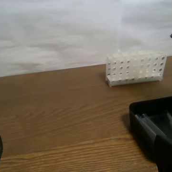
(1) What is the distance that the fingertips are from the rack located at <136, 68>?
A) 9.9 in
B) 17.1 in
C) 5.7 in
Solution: B)
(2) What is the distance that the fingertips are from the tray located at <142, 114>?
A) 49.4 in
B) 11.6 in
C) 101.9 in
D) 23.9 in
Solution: B)
